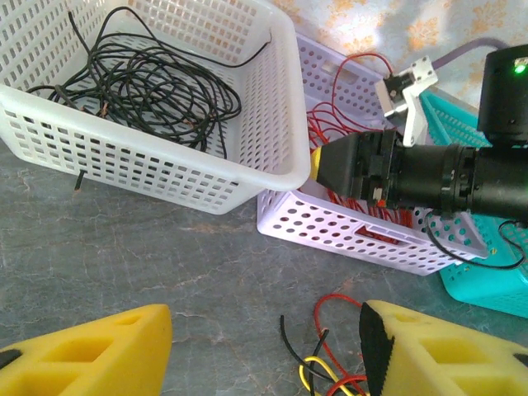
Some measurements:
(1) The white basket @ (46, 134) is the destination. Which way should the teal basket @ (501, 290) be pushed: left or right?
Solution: left
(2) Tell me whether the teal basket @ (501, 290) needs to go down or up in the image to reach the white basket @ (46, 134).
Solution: up
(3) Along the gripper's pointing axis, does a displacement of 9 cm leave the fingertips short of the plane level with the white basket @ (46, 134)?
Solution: yes
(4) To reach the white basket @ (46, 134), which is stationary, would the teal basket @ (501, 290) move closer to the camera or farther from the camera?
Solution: closer
